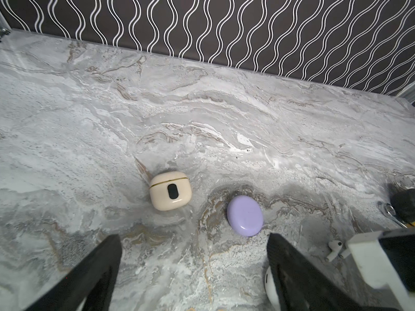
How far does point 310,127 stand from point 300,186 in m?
0.159

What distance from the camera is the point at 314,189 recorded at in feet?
1.039

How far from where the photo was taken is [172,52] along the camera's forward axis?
44.0cm

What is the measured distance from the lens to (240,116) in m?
0.364

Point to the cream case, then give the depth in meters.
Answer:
[170, 191], 0.222 meters

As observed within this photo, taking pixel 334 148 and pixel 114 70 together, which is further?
pixel 334 148

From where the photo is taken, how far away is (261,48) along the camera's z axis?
46.7cm

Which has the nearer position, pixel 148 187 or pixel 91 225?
pixel 91 225

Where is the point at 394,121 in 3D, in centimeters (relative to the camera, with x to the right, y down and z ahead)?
(52.1, -9.0, 52.1)

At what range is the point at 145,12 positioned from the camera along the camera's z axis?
0.364 meters

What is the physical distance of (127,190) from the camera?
0.230 m

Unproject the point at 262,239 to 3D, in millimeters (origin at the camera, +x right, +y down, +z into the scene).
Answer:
(75, 106, 249)

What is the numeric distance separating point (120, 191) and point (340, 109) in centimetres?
55.5

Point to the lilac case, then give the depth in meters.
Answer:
(244, 215), 0.237 meters

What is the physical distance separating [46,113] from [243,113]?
0.348 meters

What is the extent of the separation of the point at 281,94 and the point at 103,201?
441 mm

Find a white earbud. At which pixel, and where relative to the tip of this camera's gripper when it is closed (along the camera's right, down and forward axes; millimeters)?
[335,246], offset (185, 73, 168)

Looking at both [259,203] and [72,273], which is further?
[259,203]

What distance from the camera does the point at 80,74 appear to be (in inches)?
12.14

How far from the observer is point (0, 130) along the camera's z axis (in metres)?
0.220
